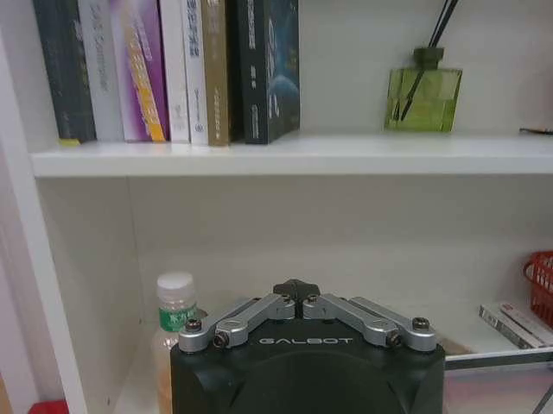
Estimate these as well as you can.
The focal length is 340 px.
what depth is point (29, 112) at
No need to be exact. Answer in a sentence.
From the lens, point (29, 112) is about 27cm away.
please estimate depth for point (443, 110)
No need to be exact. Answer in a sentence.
In camera coordinates, point (443, 110) has a depth of 50cm.
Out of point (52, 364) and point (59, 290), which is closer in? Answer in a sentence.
When point (52, 364) and point (59, 290) are compared by distance to the camera, the closer is point (59, 290).
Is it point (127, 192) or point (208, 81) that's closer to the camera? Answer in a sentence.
Of point (208, 81) and point (127, 192), the one nearer the lens is point (208, 81).
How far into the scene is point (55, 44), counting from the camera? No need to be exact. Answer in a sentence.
Point (55, 44) sits 29cm from the camera.
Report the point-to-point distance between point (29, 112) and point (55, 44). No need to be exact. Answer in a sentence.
Taking depth into account, point (29, 112) and point (55, 44) are 7cm apart.
